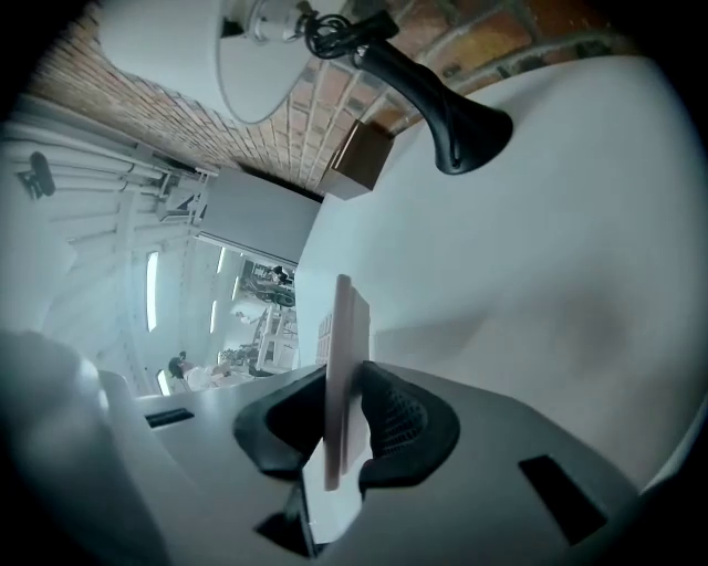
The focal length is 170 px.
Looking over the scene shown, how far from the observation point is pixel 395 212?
229mm

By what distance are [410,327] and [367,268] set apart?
0.413 ft

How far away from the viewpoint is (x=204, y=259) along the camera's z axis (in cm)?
307.2

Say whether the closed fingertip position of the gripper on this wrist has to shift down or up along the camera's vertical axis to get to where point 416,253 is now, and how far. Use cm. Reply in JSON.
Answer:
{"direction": "up", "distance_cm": 8.2}

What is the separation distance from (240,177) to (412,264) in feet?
4.219

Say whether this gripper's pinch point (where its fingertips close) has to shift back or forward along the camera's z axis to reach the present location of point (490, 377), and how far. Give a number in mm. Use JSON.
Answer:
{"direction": "back", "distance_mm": 25}

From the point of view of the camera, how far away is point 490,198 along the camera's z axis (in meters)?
0.108

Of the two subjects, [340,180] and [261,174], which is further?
[261,174]

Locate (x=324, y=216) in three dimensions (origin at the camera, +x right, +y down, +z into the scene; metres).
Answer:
(-0.130, -0.298, 0.745)

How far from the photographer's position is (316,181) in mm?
876

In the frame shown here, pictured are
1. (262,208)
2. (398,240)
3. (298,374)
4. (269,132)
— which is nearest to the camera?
(298,374)

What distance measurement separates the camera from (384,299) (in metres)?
0.203

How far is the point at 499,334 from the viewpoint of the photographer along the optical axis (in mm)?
85

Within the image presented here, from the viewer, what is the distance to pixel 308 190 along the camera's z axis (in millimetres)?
1149

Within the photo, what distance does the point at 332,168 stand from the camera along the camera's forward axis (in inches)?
11.19

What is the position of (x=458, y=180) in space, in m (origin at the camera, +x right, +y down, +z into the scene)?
(0.108, -0.102, 0.140)

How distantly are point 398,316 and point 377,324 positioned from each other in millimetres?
36

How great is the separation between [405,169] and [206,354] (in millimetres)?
4649

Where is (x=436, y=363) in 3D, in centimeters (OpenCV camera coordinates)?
(6.8, 6.7, 12.0)

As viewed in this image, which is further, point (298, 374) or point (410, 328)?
point (410, 328)

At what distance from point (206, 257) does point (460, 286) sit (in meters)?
4.571

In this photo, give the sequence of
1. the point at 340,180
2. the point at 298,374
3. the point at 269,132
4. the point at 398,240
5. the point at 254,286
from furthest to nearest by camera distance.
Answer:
the point at 254,286 > the point at 269,132 > the point at 340,180 > the point at 398,240 > the point at 298,374

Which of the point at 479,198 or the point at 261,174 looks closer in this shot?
the point at 479,198

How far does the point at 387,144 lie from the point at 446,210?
0.867ft

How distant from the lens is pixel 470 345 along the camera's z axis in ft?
0.330

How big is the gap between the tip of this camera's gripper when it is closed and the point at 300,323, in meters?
0.478

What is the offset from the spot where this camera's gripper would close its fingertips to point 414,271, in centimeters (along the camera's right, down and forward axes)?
(7.2, -6.2, 6.4)
